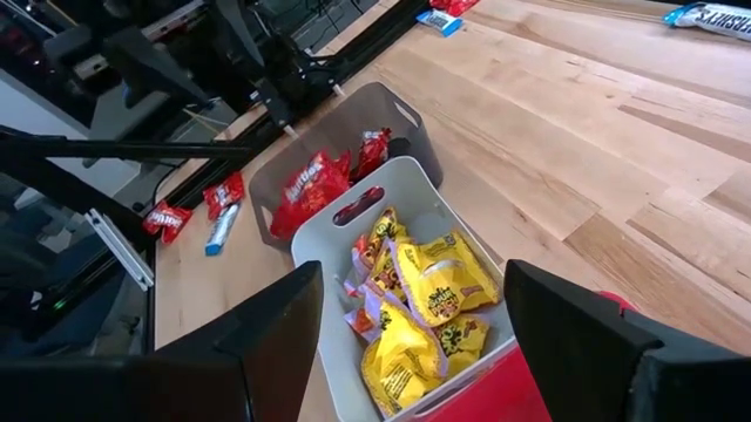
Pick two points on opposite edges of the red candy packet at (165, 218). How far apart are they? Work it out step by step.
True size ≈ 5.7 cm
Edges: (153, 209), (180, 229)
Size in the image = sqrt((180 - 153)^2 + (229 - 209)^2) = 34 px
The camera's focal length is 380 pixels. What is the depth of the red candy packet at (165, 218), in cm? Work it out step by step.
Distance from the camera = focal length * true size / size in the image = 380 * 5.7 / 34 = 63.7 cm
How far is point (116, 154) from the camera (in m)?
0.564
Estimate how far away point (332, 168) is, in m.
0.423
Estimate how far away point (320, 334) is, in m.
0.287
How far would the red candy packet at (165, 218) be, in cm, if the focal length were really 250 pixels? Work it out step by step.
Distance from the camera = focal length * true size / size in the image = 250 * 5.7 / 34 = 41.9 cm
